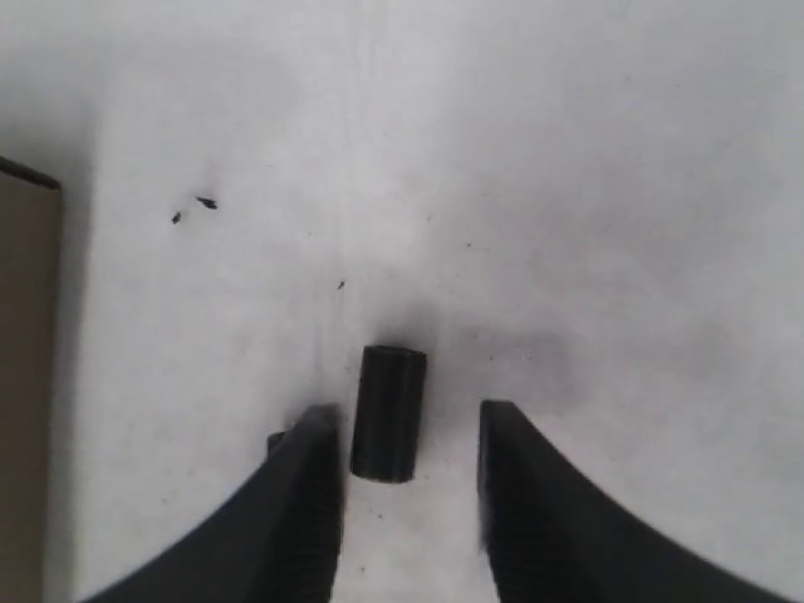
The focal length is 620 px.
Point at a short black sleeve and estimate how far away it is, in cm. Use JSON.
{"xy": [387, 412], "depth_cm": 16.0}
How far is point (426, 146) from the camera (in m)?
0.180
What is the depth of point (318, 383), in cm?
17.7
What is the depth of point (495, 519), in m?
0.103
